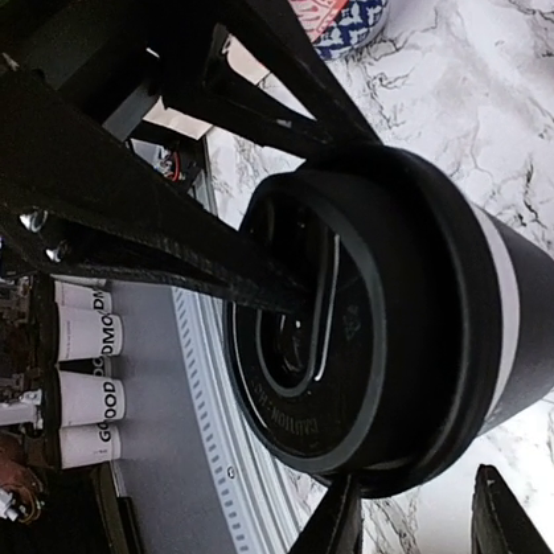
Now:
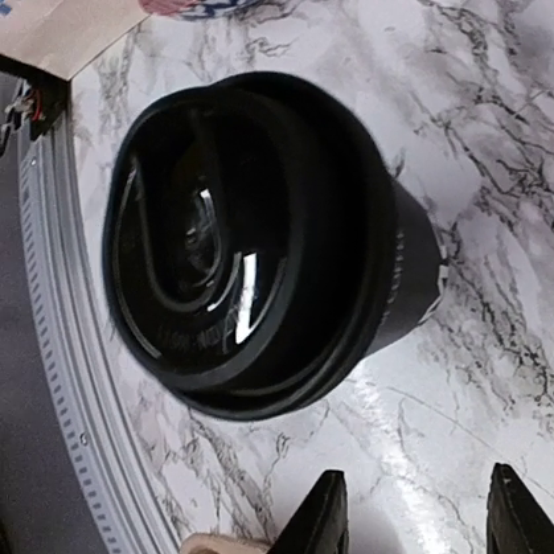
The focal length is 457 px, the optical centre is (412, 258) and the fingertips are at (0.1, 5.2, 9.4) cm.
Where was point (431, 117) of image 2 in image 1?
[553, 118]
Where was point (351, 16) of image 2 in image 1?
[460, 38]
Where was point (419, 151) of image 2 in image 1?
[547, 153]
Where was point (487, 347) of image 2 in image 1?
out of view
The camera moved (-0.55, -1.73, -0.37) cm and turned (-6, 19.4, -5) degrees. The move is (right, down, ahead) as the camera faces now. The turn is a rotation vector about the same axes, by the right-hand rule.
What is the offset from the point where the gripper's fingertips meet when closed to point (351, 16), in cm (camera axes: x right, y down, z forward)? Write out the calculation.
In image 1: (460, 38)
Lens distortion: too large to triangulate
Depth by eye ~ 22.8 cm
Right of the camera ~ -3.4 cm
Down from the camera ~ -13.5 cm
From the fingertips = (right, down, depth) - fingertips = (-3.4, -13.5, 22.8) - (0.1, 5.2, 9.4) = (-3.5, -18.7, 13.4) cm
Is that point where the fingertips would close? no
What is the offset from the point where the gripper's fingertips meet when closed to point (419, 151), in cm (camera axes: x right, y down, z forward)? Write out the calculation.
In image 1: (547, 153)
Lens distortion: small
With the camera's turn undone = (547, 153) rotated by (6, -19.4, 5) degrees = (401, 112)
Shift in y = 112 - 151 = -39 px
Pixels from centre = 112 - 258 = -146 px
Depth = (focal length * move down - pixels from centre * move ahead) / shift = (457 * (-1.73) - (-146) * (-0.37)) / (-39) = (-790.61 - 54.02) / (-39) = -844.63 / (-39) = 21.7 cm
Right of the camera = (x - centre x) * depth / focal length = (419 - 412) * 21.7 / 457 = 0.3 cm
Down from the camera = (y - centre y) * depth / focal length = (151 - 258) * 21.7 / 457 = -5.1 cm
From the fingertips = (right, down, depth) - fingertips = (0.3, -5.1, 21.7) - (0.1, 5.2, 9.4) = (0.2, -10.3, 12.3) cm
Is that point where the fingertips would close? no
